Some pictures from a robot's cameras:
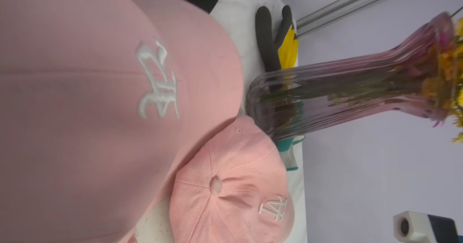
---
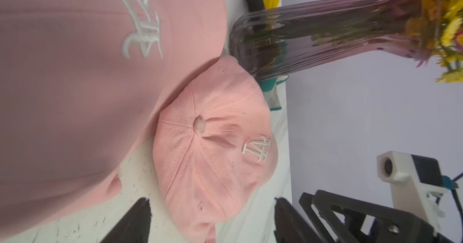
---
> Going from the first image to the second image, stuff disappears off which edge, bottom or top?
Top
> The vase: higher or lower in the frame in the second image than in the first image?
Higher
